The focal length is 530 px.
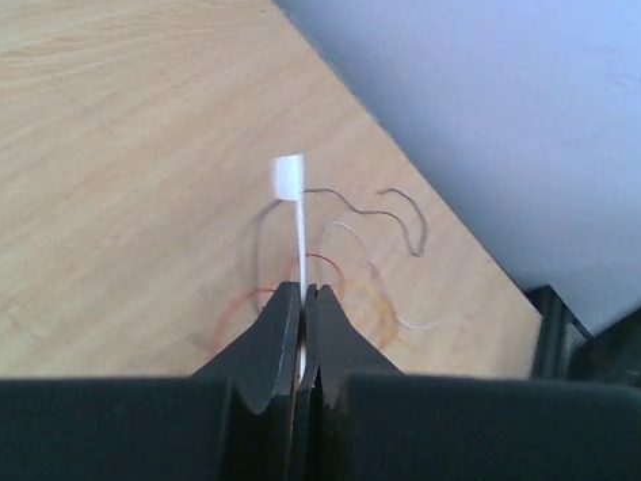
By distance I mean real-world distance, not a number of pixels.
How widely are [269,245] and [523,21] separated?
43.7 centimetres

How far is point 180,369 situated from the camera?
1.305ft

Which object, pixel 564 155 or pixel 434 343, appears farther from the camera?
pixel 564 155

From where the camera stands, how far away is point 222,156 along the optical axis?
526 millimetres

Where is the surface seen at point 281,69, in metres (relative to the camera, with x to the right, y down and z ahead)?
(-0.049, -0.213, 0.658)

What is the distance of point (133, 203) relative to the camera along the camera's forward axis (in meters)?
0.43

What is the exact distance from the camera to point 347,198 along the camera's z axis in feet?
2.05

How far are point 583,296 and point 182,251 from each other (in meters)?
0.66

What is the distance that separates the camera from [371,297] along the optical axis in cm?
57.5

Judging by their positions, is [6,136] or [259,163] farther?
[259,163]

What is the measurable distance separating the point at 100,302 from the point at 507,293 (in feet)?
1.90

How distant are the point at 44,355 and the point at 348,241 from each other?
338 millimetres

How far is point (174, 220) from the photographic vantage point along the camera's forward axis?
0.45 meters

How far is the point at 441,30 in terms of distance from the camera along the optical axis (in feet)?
2.32

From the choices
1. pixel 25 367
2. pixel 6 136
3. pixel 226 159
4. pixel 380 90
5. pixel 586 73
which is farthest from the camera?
pixel 380 90

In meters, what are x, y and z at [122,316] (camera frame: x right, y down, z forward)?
(-0.147, 0.056, 0.387)

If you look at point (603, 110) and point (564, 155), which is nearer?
point (603, 110)

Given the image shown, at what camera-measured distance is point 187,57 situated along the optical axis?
1.830 ft

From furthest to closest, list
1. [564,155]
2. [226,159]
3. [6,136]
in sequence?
1. [564,155]
2. [226,159]
3. [6,136]

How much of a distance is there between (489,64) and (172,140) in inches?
17.37

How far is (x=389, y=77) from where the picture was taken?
76.9 centimetres

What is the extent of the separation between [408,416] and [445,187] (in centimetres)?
81.8

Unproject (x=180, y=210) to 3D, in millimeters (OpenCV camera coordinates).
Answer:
(-124, -26, 465)
